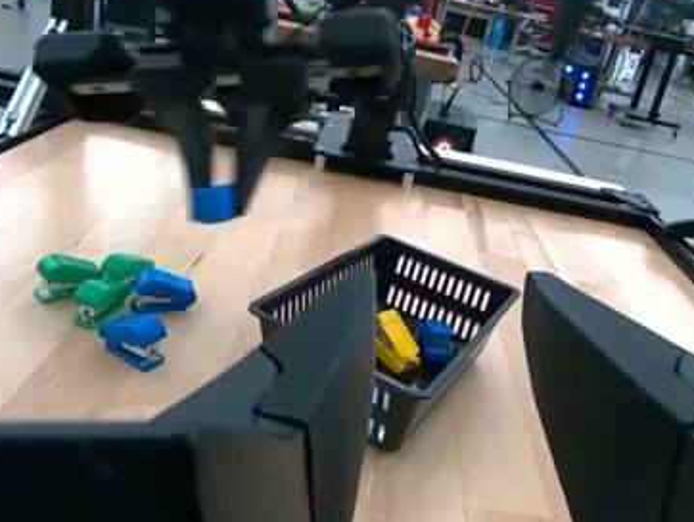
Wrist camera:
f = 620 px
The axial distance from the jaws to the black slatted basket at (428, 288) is 30.1 cm.
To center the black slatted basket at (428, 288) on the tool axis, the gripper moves 1.1 cm right and 16.5 cm down.
